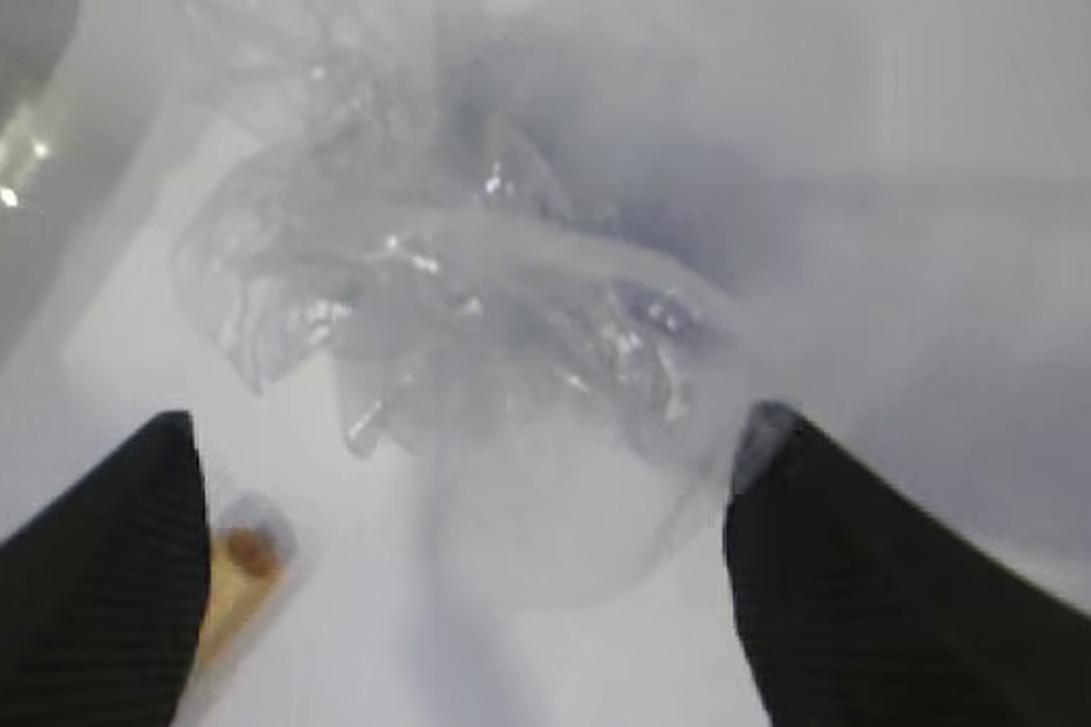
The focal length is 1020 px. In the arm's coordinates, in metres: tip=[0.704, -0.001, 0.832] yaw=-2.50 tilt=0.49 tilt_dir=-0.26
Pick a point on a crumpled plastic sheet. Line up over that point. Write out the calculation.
Crumpled plastic sheet: pixel (426, 302)
Spot straight below the gripper: (527, 378)
Gap right in the image: about -0.015 m
Gap up in the image: about 0.011 m
Image right, in the arm's axes = (cos(yaw), sin(yaw)) = (cos(-2.50), sin(-2.50)) = (-0.801, -0.598)
Image up, in the arm's axes = (-sin(yaw), cos(yaw)) = (0.598, -0.801)
Move = gap right * image right + gap up * image up = -0.015 * (-0.801, -0.598) + 0.011 * (0.598, -0.801) = (0.019, 0.000) m
Target = tip + move = (0.704, -0.001) + (0.019, 0.000) = (0.723, -0.001) m
Length of the move = sqrt(0.019^2 + 0.000^2) = 0.019 m
Lined up before the move (within 0.02 m)? 0.019 < 0.02, so yes
